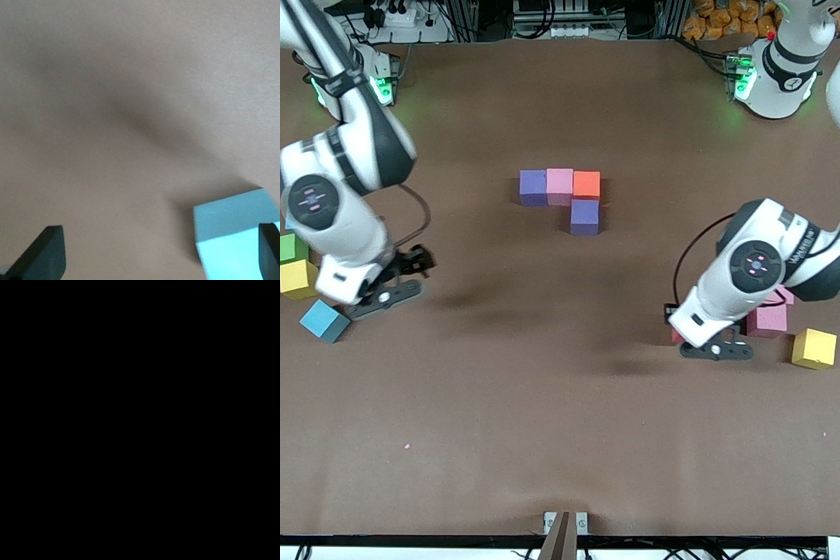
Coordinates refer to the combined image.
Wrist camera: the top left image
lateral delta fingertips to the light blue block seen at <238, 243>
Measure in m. right 0.046
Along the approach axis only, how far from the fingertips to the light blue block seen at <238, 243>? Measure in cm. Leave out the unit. 4.6
